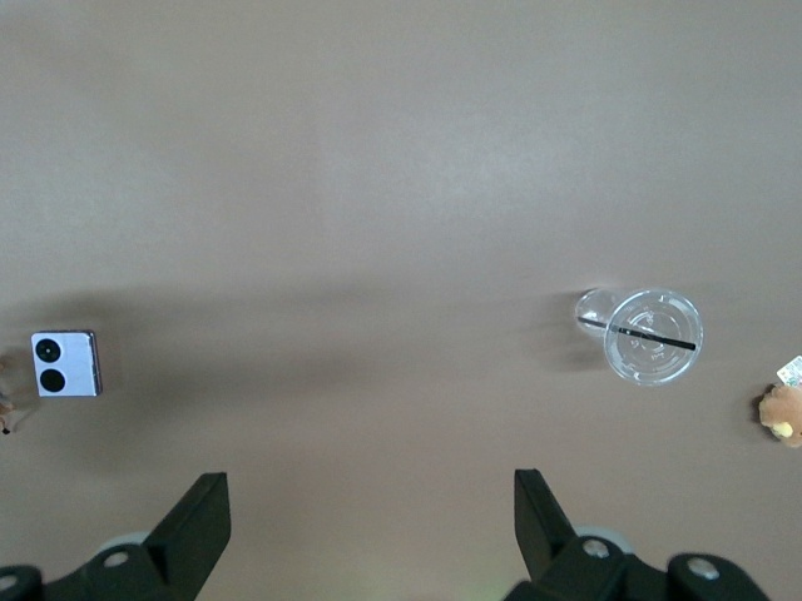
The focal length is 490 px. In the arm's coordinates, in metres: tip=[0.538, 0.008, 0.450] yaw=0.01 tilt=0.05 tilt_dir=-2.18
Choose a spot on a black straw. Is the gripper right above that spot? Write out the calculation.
Black straw: at (633, 332)
Going straight down, the gripper lands at: (402, 294)
Offset right in the image ≈ 0.238 m
Offset up in the image ≈ -0.025 m
Image right, in the arm's axes = (cos(yaw), sin(yaw)) = (cos(0.01), sin(0.01)) = (1.000, 0.010)
Image up, in the arm's axes = (-sin(yaw), cos(yaw)) = (-0.010, 1.000)
Move = offset right * image right + offset up * image up = 0.238 * (1.000, 0.010) + (-0.025) * (-0.010, 1.000) = (0.238, -0.023) m
Target = tip + move = (0.538, 0.008) + (0.238, -0.023) = (0.776, -0.015) m
Distance to move = sqrt(0.238^2 + (-0.023)^2) = 0.239 m
Lined up (within 0.02 m)? 0.239 >= 0.02, so no
